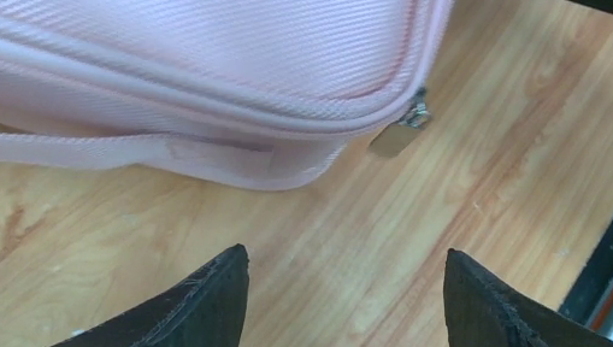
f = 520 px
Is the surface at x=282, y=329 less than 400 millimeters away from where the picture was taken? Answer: yes
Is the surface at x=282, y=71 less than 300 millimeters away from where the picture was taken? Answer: yes
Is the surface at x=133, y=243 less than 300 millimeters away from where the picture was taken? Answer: yes
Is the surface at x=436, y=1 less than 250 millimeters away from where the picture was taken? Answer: yes
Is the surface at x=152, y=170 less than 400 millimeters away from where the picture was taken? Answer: yes
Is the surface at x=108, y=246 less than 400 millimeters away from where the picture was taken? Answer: yes
